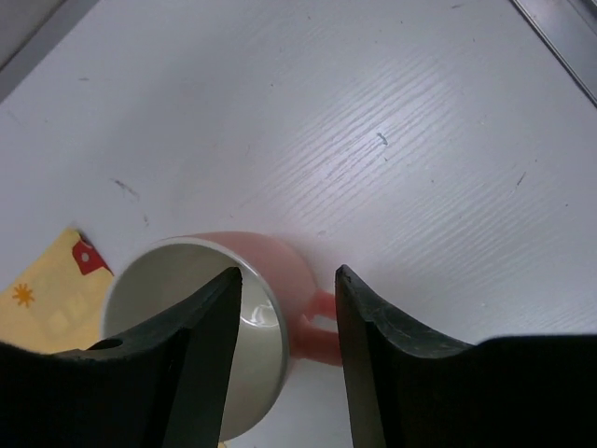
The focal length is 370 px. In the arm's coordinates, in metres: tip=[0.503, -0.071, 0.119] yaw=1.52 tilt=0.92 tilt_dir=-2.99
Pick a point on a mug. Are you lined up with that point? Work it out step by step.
Mug: pixel (281, 301)
Spot straight below the gripper: (327, 260)
Gap right in the picture ≈ -0.003 m
Gap up in the picture ≈ -0.011 m
Picture right, in the arm's axes = (cos(yaw), sin(yaw)) = (cos(1.52), sin(1.52)) = (0.051, 0.999)
Picture up, in the arm's axes = (-sin(yaw), cos(yaw)) = (-0.999, 0.051)
Move = gap right × picture right + gap up × picture up = -0.003 × (0.051, 0.999) + (-0.011) × (-0.999, 0.051) = (0.011, -0.004) m
Goal = tip + move = (0.503, -0.071) + (0.011, -0.004) = (0.514, -0.075) m
Distance to move = √(0.011² + (-0.004)²) = 0.012 m
Lined up (within 0.02 m)? 0.012 < 0.02, so yes
